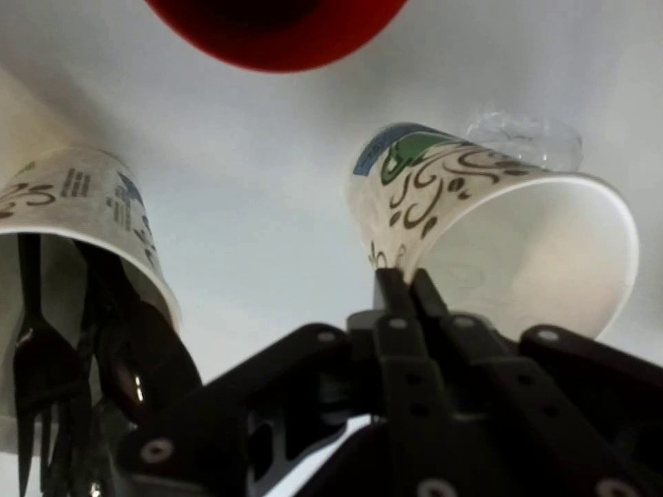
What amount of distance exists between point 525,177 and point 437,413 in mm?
102

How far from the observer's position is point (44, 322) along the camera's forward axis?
17.5 centimetres

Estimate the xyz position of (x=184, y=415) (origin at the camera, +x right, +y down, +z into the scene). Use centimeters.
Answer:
(-2.7, 3.1, 9.2)

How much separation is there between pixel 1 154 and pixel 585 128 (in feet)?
1.107

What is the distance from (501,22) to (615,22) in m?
0.076

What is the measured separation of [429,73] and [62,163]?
0.634 feet

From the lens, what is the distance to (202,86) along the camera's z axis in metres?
0.248

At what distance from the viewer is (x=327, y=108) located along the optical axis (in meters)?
0.274

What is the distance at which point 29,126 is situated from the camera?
23.2 centimetres

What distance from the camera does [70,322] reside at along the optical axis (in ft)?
0.612

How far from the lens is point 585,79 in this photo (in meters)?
0.317

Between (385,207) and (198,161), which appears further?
(198,161)

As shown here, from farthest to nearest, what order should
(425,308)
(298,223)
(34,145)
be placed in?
(298,223) > (34,145) > (425,308)

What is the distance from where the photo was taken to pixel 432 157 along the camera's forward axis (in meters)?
0.194

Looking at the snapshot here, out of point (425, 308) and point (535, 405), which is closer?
point (535, 405)

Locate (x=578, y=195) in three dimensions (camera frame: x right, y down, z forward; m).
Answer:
(0.088, -0.019, 0.185)

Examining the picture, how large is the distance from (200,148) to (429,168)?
0.131m

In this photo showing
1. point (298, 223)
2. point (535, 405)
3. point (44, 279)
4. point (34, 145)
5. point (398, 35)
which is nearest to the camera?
point (535, 405)

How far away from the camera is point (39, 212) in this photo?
0.155m

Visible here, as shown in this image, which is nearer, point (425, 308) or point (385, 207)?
point (425, 308)

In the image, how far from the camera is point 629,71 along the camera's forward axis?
0.324 m

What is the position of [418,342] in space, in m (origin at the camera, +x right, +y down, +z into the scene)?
(0.021, 0.022, 0.121)

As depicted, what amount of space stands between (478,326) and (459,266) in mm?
97
